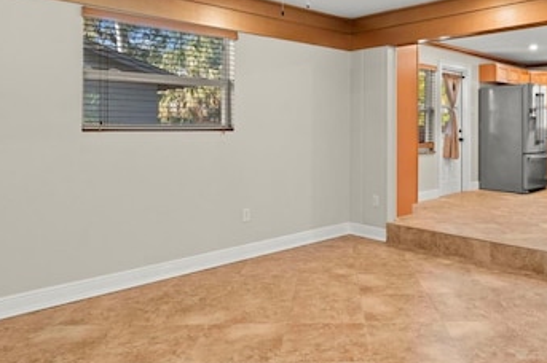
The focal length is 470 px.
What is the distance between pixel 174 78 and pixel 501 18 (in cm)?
302

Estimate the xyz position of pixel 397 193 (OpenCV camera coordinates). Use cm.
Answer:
(147, 13, 533)

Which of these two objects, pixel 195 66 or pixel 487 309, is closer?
pixel 487 309

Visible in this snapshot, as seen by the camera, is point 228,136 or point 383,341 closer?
point 383,341

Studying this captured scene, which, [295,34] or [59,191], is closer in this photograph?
[59,191]

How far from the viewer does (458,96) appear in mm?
7418

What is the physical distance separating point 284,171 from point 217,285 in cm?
147

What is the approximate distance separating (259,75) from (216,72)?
445 mm

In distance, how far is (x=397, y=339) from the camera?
2.88m

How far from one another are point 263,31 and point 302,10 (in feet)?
1.86

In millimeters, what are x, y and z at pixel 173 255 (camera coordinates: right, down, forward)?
(-836, 620, 4366)

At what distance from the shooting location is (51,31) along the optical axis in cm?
362

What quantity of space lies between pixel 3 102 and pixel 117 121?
77cm

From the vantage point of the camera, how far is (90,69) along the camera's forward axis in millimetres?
3847

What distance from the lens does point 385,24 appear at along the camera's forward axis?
500 centimetres

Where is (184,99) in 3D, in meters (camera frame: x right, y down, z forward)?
(-0.78, -0.76, 4.33)

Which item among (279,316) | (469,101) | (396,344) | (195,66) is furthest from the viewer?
(469,101)

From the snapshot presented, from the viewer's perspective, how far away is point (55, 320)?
3.54 m

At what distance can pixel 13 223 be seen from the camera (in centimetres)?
362

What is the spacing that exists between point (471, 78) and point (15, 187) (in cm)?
671

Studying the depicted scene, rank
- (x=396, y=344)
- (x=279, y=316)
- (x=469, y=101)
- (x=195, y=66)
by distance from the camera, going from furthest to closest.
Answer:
(x=469, y=101) → (x=195, y=66) → (x=279, y=316) → (x=396, y=344)

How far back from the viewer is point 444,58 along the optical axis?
6.85 m

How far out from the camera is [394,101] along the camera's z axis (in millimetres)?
5136
